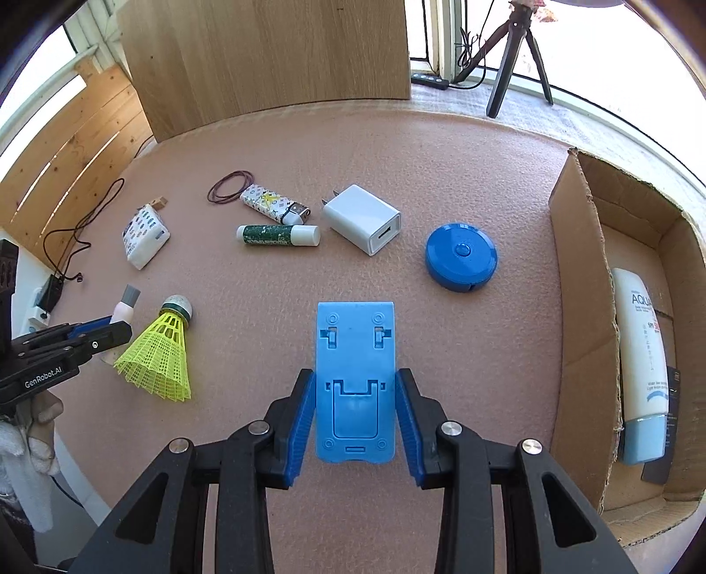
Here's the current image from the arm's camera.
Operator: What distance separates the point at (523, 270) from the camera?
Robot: I'd say 16.7 centimeters.
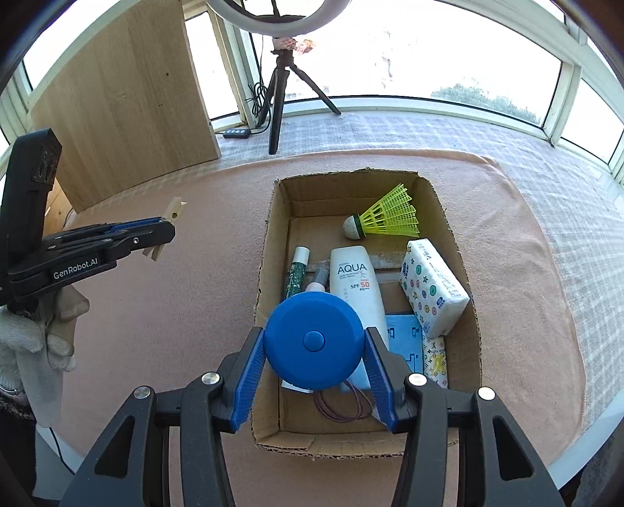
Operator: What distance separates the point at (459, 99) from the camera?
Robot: I'd say 41.3 centimeters.
